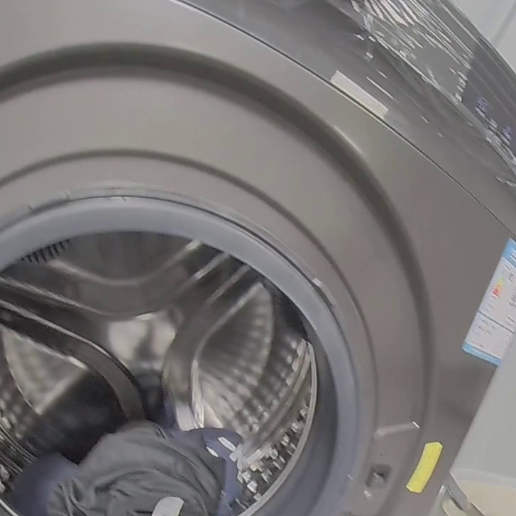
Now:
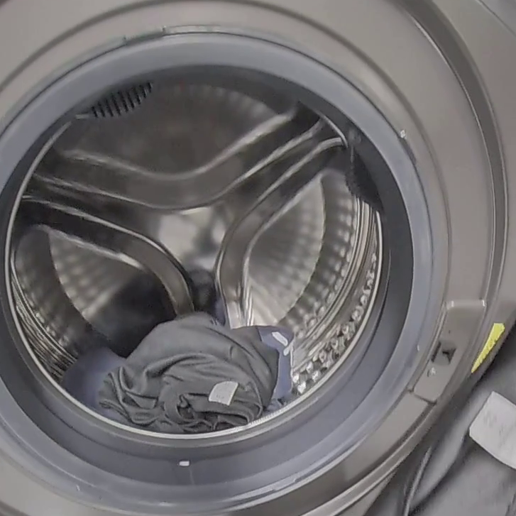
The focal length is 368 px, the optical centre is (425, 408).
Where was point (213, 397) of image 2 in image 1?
[158, 515]
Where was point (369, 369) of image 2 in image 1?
[305, 493]
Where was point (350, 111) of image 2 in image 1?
[262, 267]
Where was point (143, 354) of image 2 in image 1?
[91, 467]
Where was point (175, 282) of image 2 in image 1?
[124, 385]
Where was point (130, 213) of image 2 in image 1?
[81, 316]
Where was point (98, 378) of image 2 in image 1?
[49, 488]
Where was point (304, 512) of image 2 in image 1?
out of view
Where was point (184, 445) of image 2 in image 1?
out of view
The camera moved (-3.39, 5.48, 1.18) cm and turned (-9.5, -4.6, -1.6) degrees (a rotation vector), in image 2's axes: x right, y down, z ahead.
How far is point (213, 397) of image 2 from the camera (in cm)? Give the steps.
In image 1: (158, 515)
Lens distortion: too large to triangulate
Depth: about 32.5 cm
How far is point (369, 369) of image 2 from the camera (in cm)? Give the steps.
In image 1: (305, 493)
Lens distortion: too large to triangulate
Depth: about 32.3 cm
